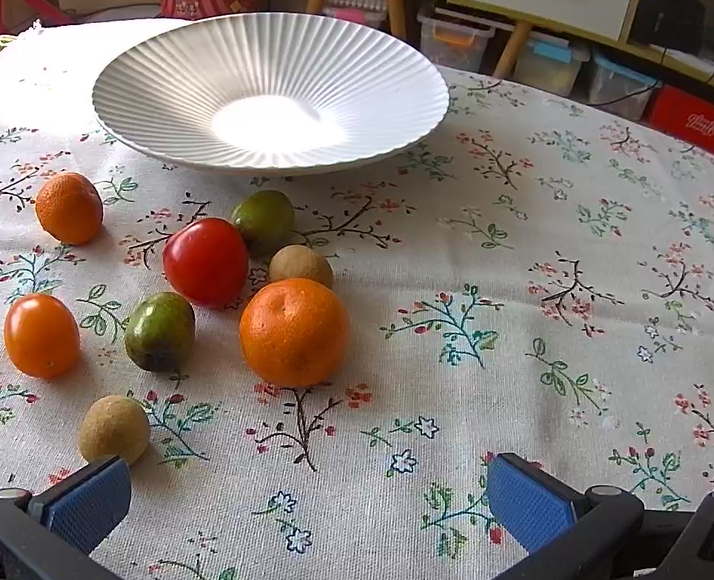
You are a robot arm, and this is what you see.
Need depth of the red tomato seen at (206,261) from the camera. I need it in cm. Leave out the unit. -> 22.0
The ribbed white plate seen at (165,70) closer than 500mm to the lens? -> Yes
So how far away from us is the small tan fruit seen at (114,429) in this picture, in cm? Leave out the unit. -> 16.7
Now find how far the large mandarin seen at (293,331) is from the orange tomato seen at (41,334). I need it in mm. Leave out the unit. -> 98
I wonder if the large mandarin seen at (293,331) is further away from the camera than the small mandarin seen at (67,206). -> No
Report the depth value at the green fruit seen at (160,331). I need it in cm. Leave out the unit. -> 19.4
